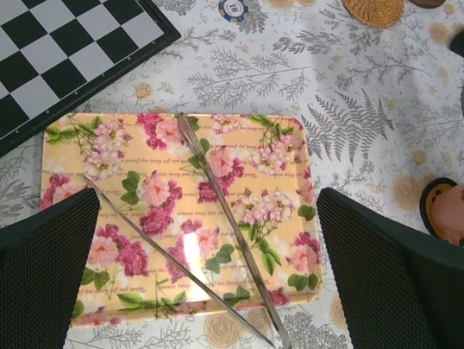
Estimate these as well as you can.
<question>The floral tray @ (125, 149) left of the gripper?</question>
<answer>Yes.</answer>
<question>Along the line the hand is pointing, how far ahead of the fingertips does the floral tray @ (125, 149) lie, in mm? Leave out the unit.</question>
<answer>178</answer>
